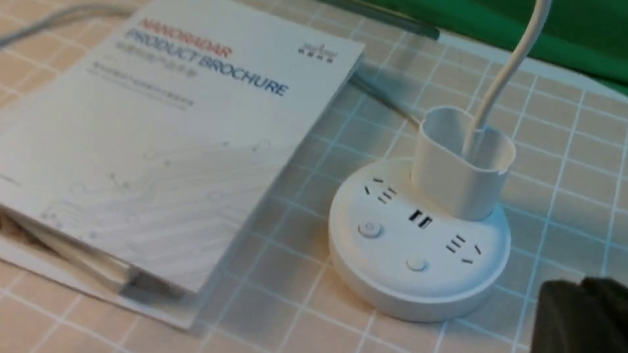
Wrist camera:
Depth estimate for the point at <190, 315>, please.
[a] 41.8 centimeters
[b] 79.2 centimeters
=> a
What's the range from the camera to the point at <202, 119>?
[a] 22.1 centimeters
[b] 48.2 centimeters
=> b
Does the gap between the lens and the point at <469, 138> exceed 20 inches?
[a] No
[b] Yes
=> a
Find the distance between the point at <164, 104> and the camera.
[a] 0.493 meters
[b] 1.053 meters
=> a
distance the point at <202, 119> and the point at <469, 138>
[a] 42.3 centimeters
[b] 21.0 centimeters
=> b
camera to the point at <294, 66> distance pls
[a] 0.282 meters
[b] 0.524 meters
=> b
